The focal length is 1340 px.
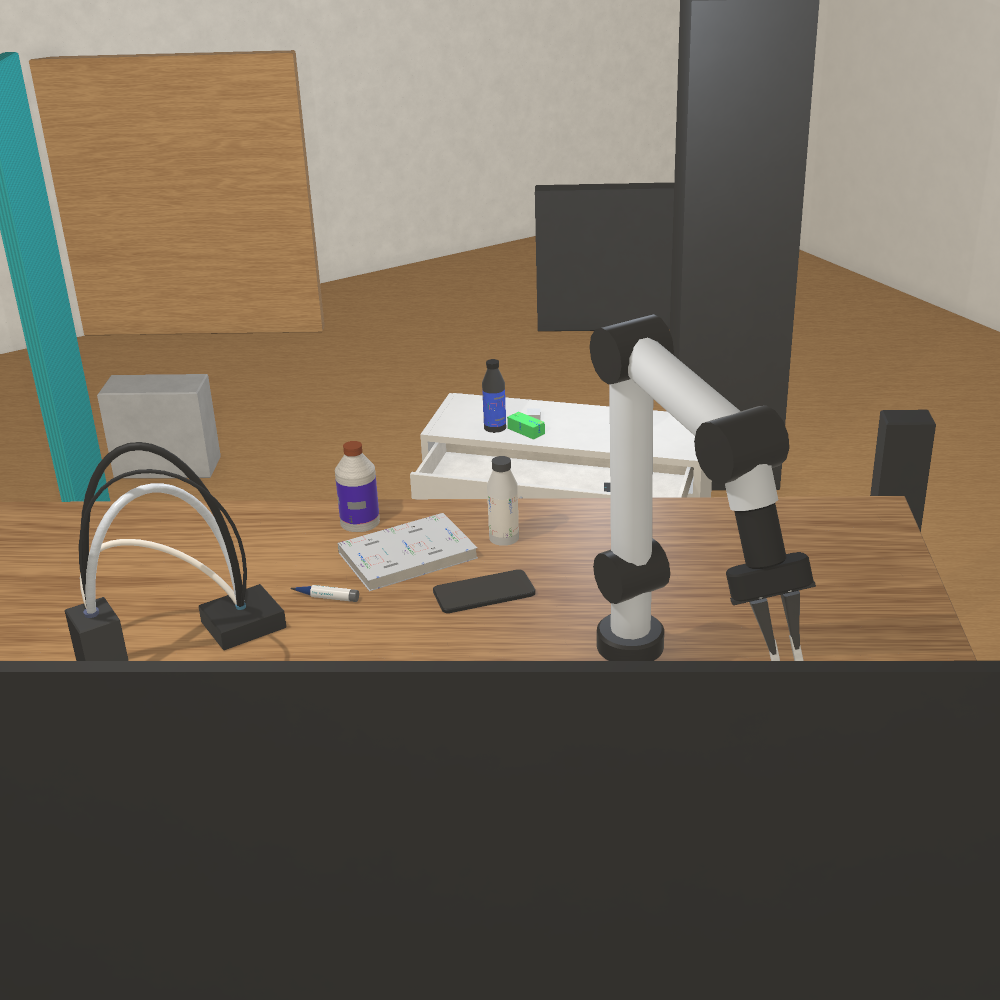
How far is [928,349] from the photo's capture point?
4.586m

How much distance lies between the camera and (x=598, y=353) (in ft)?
5.473

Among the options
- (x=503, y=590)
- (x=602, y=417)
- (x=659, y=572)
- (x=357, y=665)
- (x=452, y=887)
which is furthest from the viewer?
(x=602, y=417)

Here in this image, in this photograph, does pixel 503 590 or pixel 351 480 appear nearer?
pixel 503 590

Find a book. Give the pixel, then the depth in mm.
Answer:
[407, 551], 2097 mm

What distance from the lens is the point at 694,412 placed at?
153.4cm

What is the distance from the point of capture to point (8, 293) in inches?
186.93

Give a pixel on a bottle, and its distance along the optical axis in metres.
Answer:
(502,503), 2.101 metres

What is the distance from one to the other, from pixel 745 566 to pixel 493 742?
353 millimetres

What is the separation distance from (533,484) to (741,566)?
1451 millimetres

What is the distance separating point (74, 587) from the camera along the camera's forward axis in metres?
2.075

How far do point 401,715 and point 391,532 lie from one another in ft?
2.310

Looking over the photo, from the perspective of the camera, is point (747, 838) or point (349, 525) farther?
point (349, 525)

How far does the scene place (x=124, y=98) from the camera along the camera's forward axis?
14.779ft

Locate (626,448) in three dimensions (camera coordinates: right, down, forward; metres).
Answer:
(0.161, -0.066, 1.708)

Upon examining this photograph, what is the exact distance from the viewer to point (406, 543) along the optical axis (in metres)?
2.118

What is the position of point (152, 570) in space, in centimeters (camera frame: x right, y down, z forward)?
(-54.8, 11.1, 211.0)

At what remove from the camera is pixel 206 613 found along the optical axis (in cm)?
194.2

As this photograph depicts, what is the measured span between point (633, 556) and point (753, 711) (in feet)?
1.251
